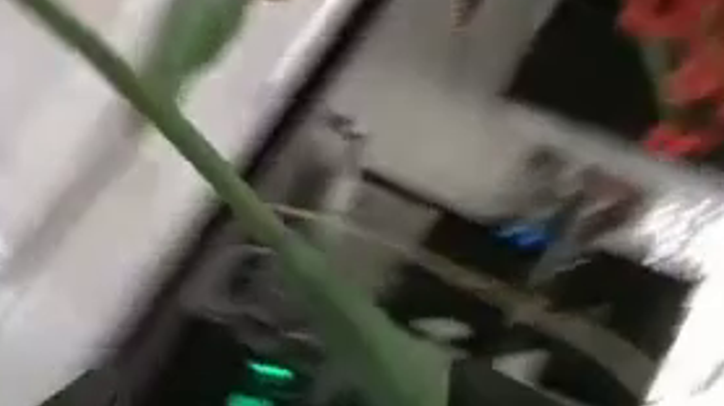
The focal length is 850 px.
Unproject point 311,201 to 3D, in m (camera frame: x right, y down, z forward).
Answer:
(-0.220, -0.004, 3.483)

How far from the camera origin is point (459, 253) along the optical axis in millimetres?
3564

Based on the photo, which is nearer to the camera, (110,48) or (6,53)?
(6,53)

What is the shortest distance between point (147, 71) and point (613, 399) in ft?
10.00

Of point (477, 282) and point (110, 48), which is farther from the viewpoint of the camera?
point (477, 282)

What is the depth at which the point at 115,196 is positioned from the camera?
44.3cm

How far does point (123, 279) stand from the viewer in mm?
492

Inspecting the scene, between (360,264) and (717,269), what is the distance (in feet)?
5.00

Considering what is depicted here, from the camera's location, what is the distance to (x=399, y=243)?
360.3 centimetres

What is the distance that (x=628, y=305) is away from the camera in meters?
3.41

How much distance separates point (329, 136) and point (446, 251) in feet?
2.22

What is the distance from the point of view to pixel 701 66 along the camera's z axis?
43.3cm

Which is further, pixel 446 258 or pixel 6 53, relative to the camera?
pixel 446 258

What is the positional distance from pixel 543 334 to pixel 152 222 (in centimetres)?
301.1

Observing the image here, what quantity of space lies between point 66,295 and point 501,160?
12.103ft

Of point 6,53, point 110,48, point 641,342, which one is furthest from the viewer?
point 641,342

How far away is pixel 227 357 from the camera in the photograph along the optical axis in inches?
113.78

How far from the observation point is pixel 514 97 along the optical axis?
426.3cm

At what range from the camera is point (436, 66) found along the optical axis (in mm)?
4286

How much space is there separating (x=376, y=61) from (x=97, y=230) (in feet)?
10.55

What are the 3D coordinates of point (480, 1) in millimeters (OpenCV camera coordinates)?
(571, -1016, 4493)

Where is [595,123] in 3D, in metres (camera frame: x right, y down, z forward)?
(1.060, -0.363, 4.203)

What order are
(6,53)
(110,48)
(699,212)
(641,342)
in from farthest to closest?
(699,212)
(641,342)
(110,48)
(6,53)
